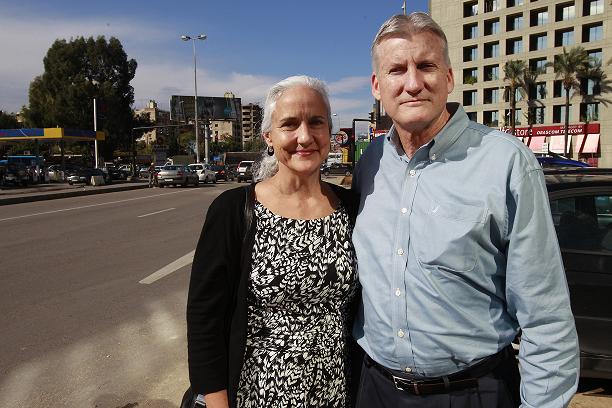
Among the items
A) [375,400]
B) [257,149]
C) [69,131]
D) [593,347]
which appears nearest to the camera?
[375,400]

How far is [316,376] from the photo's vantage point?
186 cm

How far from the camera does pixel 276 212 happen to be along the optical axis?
194 centimetres

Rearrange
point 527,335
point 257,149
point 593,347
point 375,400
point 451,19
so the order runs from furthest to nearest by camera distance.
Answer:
point 451,19 > point 593,347 > point 257,149 > point 375,400 > point 527,335

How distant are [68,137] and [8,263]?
3254 centimetres

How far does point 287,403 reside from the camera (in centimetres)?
184

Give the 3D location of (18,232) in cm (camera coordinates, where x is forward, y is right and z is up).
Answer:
(1115, -664, -66)

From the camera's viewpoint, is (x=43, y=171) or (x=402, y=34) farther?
(x=43, y=171)

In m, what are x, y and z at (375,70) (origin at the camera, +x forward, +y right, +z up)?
(1.88, 0.27, 0.52)

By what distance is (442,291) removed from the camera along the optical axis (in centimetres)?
160

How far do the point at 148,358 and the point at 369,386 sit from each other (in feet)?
9.47

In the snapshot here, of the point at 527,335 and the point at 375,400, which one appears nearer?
the point at 527,335

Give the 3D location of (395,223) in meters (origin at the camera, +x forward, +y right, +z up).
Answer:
(1.73, 0.32, -0.07)

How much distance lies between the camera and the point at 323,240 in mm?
1912

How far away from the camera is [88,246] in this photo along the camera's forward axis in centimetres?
934

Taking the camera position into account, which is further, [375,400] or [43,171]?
[43,171]

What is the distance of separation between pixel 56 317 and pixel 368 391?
458 centimetres

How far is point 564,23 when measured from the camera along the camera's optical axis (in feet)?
172

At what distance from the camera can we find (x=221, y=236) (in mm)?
1793

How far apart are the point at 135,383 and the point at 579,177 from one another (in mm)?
3639

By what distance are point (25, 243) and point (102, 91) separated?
51.4 meters

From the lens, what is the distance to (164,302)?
19.0 feet

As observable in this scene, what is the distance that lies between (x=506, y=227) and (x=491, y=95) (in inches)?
2471
